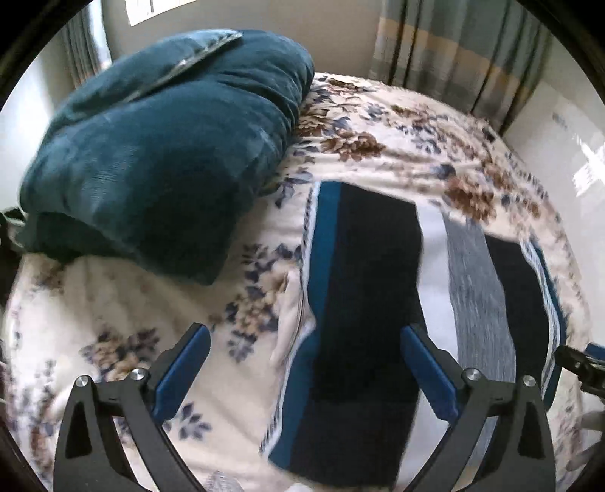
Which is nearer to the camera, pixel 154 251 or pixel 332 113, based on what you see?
pixel 154 251

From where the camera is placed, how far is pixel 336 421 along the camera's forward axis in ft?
0.346

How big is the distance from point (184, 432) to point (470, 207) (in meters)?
0.611

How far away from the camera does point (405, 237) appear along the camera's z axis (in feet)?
0.511

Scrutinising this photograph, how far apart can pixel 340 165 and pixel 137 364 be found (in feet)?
1.524

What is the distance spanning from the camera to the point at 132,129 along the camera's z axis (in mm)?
166

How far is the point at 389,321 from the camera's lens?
12.8 cm

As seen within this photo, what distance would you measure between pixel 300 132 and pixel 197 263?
366mm

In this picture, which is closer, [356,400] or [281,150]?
[356,400]

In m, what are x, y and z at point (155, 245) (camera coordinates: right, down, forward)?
(-0.141, -0.009, 0.188)

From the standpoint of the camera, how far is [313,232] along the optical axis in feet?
0.517

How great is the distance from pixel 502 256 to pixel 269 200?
0.338 meters

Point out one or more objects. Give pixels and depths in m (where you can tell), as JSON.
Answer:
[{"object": "striped knit garment", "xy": [371, 303], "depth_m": 0.132}, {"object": "cream cloth", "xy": [289, 318]}, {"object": "big teal cushion", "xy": [159, 136], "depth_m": 0.173}, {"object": "floral bed cover", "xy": [397, 129], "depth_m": 0.489}]

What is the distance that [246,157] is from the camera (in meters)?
0.241

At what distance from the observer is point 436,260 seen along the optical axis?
0.151 m

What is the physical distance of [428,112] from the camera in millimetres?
583

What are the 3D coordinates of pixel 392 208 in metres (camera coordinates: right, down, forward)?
(0.068, -0.036, 0.166)

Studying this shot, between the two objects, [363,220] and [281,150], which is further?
[281,150]
